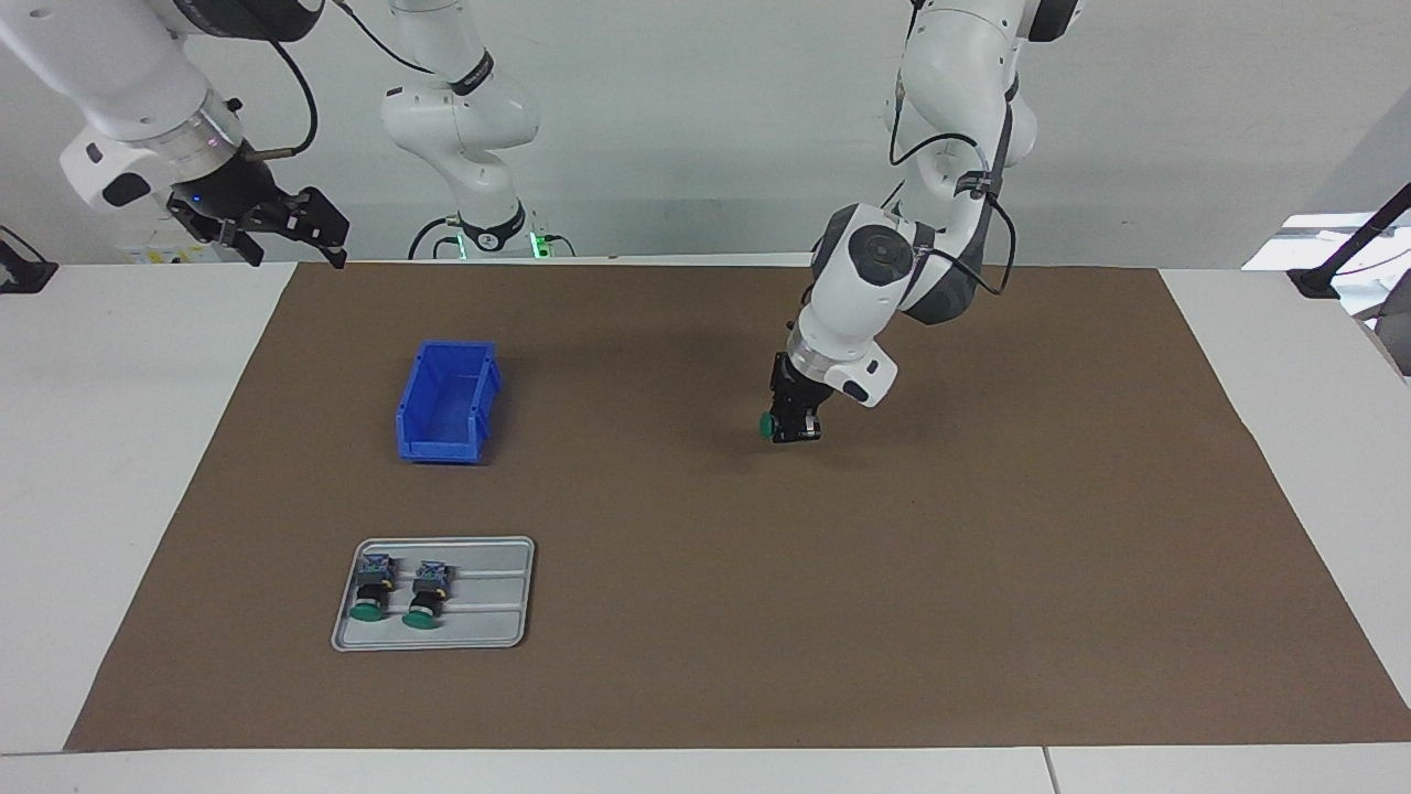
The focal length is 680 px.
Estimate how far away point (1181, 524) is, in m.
0.96
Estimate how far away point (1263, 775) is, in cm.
78.1
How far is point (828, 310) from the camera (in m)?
0.71
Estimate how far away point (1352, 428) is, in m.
1.08
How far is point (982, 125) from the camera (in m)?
0.74
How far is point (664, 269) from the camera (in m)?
1.24
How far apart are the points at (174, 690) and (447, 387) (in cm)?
50.3
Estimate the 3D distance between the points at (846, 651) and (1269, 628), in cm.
56.0
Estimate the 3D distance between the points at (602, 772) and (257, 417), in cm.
74.1
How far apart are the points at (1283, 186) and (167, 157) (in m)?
2.52
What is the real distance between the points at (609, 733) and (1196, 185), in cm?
211.5
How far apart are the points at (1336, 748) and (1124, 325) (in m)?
0.66
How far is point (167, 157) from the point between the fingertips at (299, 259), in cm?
20.2
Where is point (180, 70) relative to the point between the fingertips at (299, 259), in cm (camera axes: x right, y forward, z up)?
3.9, -21.6, 10.0
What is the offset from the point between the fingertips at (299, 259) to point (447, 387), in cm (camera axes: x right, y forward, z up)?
2.8, 34.2, -13.3
